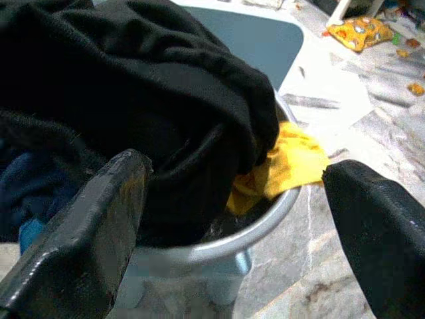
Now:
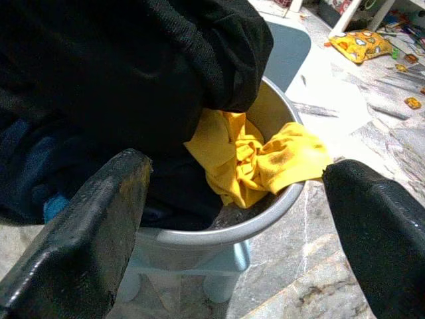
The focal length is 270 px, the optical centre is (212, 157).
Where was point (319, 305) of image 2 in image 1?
[326, 303]
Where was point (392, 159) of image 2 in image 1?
[396, 148]
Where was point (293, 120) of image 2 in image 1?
[288, 120]
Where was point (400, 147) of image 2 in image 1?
[405, 136]
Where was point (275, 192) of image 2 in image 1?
[271, 198]
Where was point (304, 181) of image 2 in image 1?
[299, 186]
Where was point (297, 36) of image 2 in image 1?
[288, 31]
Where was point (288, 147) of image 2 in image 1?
[282, 150]
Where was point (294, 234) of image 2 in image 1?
[298, 231]
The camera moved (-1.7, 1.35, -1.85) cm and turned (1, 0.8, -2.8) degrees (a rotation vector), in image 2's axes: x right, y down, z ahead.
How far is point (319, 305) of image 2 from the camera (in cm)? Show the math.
Same point in image 1: (326, 303)
Lens distortion: small
With the camera's turn undone = (326, 303) rotated by (-1, -0.8, 2.8) degrees = (315, 314)
Disparity in y = 314 − 305 = 9 px, too small to triangulate
Estimated depth ≈ 80.8 cm
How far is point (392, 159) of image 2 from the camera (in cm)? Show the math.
Same point in image 1: (396, 148)
Lens distortion: small
With the camera's turn undone = (396, 148) rotated by (-1, -0.8, 2.8) degrees = (391, 162)
Disparity in y = 162 − 159 = 3 px, too small to triangulate
Estimated depth ≈ 122.3 cm
